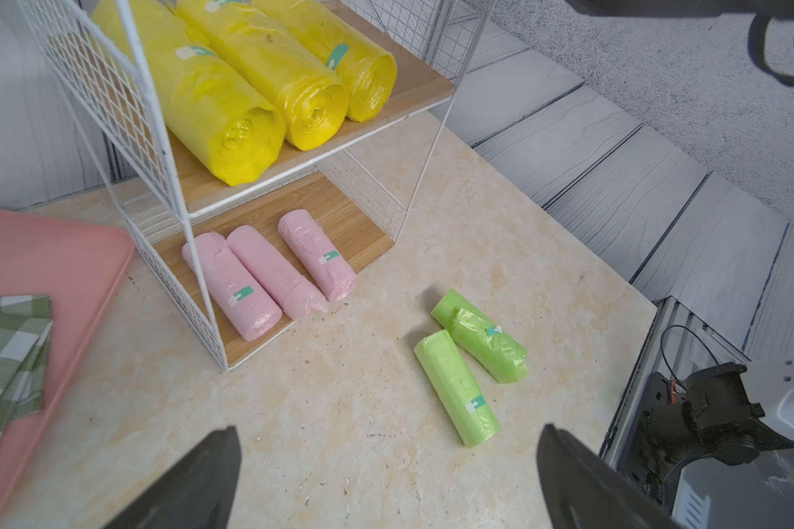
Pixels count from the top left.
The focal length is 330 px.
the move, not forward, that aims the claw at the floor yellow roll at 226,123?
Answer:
0.081 m to the left, then 0.067 m up
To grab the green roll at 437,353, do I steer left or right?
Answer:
right
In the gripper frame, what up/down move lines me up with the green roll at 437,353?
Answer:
0.201 m down
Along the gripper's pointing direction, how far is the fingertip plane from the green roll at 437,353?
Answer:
0.251 m
